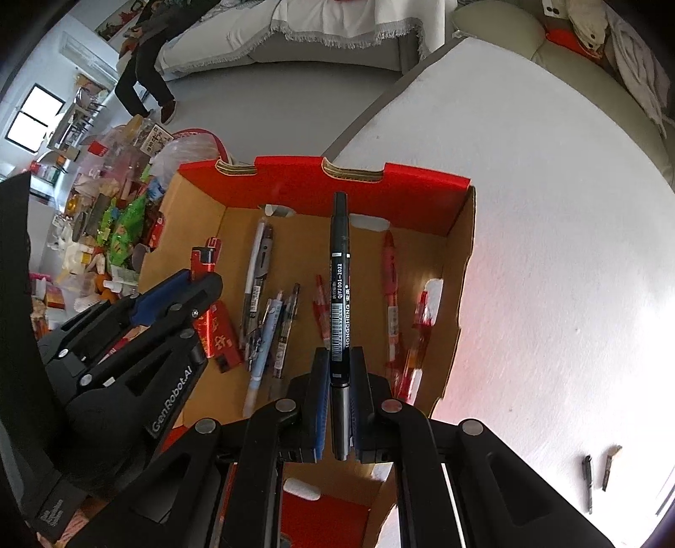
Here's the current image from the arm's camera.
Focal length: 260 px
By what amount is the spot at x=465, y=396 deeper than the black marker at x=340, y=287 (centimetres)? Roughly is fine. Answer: 7
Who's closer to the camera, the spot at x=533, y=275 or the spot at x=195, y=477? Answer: spot at x=195, y=477
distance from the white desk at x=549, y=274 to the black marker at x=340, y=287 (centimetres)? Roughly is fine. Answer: 21
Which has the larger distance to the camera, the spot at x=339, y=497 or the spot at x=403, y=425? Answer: spot at x=339, y=497
